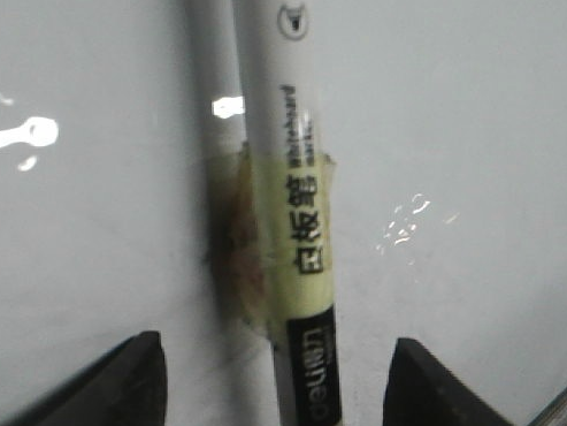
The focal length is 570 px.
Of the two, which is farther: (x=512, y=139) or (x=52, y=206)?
(x=512, y=139)

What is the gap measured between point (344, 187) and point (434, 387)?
74mm

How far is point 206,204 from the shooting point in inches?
4.96

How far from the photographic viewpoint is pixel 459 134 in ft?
0.61

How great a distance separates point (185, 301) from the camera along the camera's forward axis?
128 mm

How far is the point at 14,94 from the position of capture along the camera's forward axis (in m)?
0.10

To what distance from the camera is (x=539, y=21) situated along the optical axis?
20.4 cm

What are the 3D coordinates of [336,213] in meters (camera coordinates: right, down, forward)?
(0.015, 0.000, 0.157)

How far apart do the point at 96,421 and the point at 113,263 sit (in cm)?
4.1

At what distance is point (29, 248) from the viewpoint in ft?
0.34

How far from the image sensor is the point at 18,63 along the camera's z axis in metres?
0.10

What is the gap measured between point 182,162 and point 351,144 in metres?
0.05

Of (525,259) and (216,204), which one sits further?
(525,259)

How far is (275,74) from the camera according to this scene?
0.10 m

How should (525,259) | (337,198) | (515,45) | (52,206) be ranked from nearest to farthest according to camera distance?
(52,206)
(337,198)
(515,45)
(525,259)

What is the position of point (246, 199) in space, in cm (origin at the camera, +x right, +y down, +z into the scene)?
(-0.8, -0.3, 12.4)

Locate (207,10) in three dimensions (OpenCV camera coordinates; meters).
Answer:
(-0.016, -0.041, 0.117)

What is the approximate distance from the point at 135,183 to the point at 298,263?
0.04 metres

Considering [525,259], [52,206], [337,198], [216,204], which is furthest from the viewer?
[525,259]

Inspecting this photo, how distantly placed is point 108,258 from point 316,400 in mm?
51

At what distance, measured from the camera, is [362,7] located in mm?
147

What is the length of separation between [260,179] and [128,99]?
30 mm

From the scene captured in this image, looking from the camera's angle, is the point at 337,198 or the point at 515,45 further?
the point at 515,45
